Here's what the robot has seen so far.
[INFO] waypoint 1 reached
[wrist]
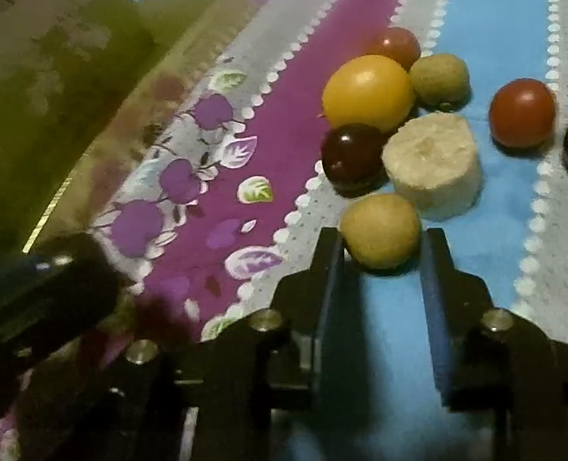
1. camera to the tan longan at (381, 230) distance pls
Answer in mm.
118 millimetres
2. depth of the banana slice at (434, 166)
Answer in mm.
124 millimetres
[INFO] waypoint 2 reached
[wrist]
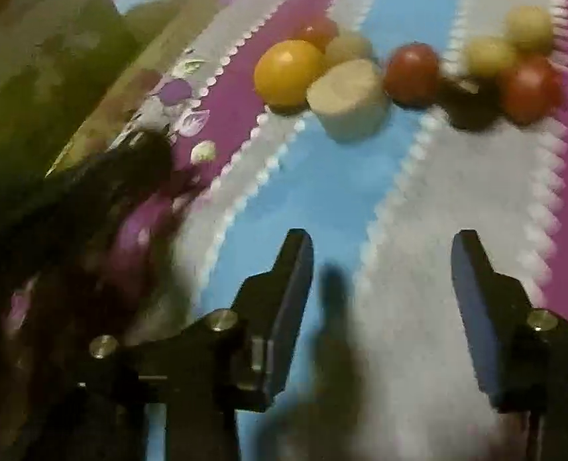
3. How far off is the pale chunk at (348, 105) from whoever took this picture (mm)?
157 millimetres
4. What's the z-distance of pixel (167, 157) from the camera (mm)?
176 millimetres
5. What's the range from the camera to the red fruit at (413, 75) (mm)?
153 millimetres
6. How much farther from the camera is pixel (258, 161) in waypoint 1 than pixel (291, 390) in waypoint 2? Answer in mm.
50 millimetres
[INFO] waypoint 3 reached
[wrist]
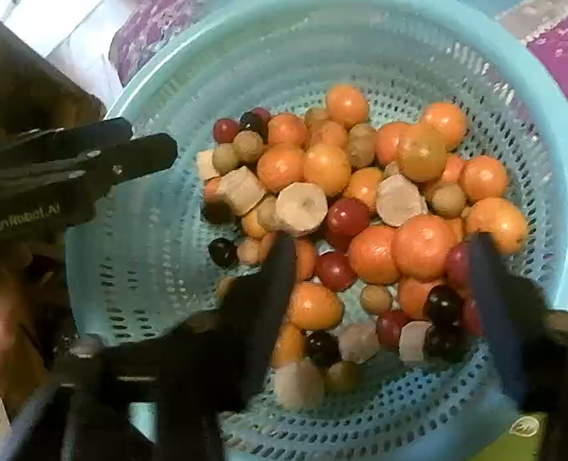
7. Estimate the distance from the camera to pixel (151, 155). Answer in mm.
198 millimetres
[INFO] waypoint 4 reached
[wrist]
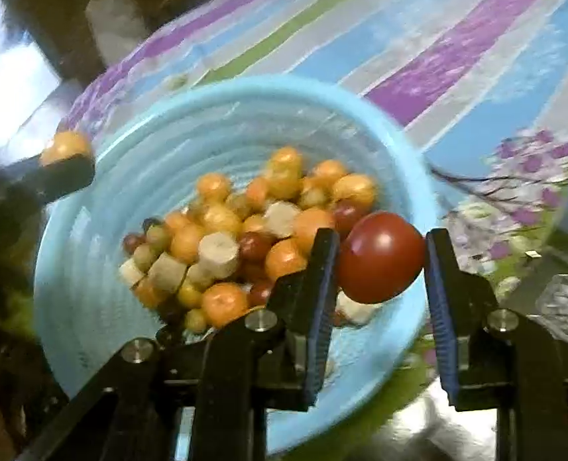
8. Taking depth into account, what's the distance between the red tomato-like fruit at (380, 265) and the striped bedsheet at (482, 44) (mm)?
492 millimetres
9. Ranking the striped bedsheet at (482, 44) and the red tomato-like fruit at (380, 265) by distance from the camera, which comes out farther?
The striped bedsheet
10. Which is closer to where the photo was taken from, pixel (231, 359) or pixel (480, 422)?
Pixel (231, 359)
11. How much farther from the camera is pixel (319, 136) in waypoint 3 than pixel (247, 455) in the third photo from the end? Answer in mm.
189 millimetres
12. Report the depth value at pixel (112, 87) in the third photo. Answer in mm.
1423 millimetres
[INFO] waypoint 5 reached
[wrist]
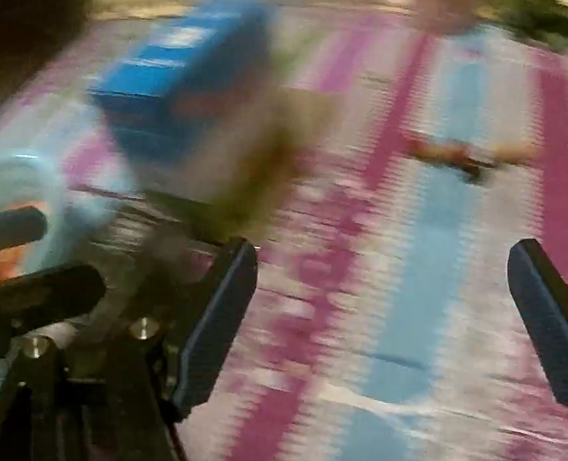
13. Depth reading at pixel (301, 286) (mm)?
356 millimetres
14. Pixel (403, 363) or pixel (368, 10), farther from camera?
Pixel (368, 10)
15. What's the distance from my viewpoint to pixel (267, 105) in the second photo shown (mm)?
209 millimetres
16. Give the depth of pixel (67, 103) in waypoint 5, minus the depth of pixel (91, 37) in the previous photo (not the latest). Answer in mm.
-576 millimetres
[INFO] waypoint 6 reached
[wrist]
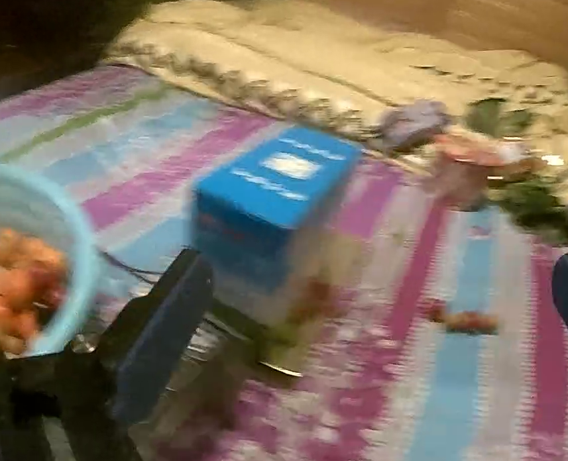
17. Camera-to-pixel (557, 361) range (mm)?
405 millimetres
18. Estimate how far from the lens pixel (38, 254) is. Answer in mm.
388 millimetres
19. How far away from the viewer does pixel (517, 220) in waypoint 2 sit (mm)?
119 millimetres
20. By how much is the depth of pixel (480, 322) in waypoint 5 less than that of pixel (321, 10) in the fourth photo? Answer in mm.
287 millimetres
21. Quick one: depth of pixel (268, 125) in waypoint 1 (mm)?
187 millimetres
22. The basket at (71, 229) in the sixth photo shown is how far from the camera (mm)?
378 millimetres
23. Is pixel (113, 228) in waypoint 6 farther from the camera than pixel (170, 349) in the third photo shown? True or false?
True
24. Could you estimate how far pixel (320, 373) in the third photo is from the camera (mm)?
281 millimetres
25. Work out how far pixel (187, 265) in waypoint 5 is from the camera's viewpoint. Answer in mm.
332 millimetres
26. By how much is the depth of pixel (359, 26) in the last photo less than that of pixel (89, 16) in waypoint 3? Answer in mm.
440 millimetres
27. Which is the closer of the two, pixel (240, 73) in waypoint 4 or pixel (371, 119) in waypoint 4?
Pixel (371, 119) in waypoint 4
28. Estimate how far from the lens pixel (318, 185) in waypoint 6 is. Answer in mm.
326 millimetres
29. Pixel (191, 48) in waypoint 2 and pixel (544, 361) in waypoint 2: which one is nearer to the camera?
Pixel (544, 361) in waypoint 2
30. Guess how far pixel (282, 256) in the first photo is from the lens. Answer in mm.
150 millimetres
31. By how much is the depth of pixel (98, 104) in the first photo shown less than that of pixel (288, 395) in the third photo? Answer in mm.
73 millimetres
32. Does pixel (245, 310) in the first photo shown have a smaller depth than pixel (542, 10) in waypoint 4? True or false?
True
